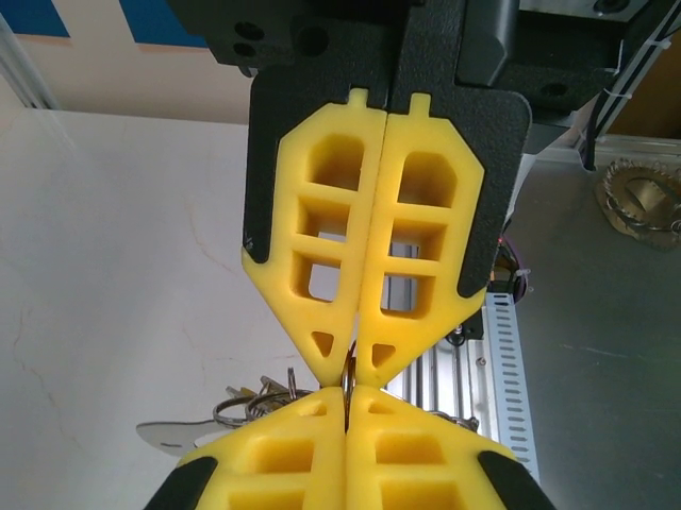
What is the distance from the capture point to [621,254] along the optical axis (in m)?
0.63

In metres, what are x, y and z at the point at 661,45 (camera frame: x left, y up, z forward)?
(-0.453, 0.297, 0.588)

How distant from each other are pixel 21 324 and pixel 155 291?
17.2 cm

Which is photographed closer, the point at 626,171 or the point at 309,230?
the point at 309,230

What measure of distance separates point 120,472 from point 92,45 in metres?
0.67

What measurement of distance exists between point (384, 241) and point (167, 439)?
1.586 ft

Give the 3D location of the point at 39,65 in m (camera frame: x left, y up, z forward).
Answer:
(0.545, 0.342, 0.749)

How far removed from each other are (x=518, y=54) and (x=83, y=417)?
0.57 metres

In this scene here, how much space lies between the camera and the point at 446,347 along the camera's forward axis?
540 mm

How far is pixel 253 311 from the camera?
563mm

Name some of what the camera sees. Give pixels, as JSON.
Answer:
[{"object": "keyring", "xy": [348, 374]}]

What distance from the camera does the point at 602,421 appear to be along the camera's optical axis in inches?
19.40

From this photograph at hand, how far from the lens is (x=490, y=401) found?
0.50 metres

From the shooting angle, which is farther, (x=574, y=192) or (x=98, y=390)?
(x=574, y=192)

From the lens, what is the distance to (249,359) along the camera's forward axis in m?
0.53

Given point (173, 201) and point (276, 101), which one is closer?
point (276, 101)

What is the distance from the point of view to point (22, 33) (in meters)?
0.70

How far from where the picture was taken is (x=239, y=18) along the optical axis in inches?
3.40
